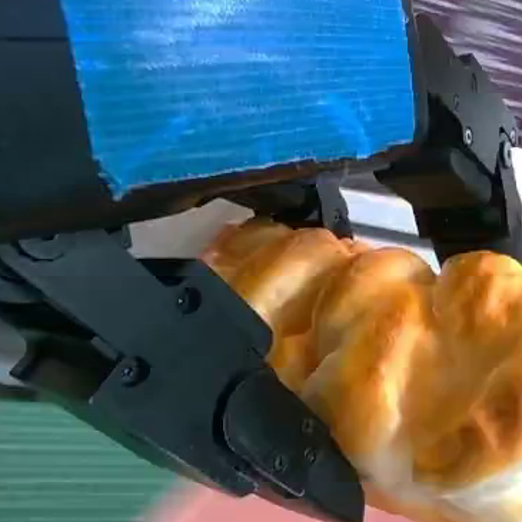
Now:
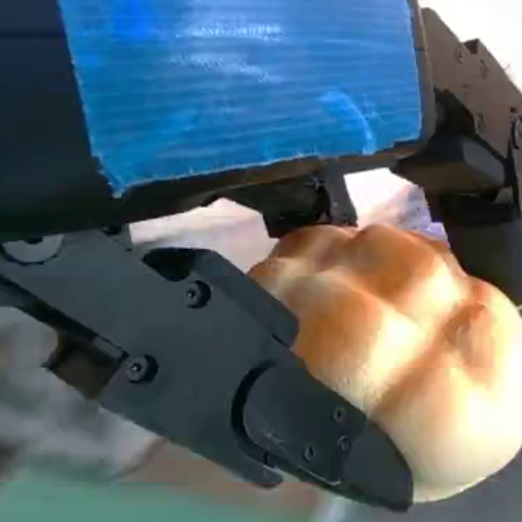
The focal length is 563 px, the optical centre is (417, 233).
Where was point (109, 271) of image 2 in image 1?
on the gripper
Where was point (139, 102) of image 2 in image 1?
on the gripper
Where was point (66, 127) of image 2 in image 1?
on the gripper
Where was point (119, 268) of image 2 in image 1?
on the gripper
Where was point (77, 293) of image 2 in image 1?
on the gripper
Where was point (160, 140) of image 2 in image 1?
on the gripper
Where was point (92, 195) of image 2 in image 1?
on the gripper
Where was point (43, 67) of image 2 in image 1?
on the gripper
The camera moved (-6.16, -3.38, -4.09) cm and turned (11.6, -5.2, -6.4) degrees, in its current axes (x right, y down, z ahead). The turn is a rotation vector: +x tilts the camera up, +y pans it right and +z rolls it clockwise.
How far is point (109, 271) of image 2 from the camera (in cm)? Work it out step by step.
In image 1: it moves with the camera, so can't triangulate
Estimated depth ~ 7.1 cm
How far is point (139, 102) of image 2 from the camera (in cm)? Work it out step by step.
In image 1: it moves with the camera, so can't triangulate
Estimated depth ~ 5.5 cm
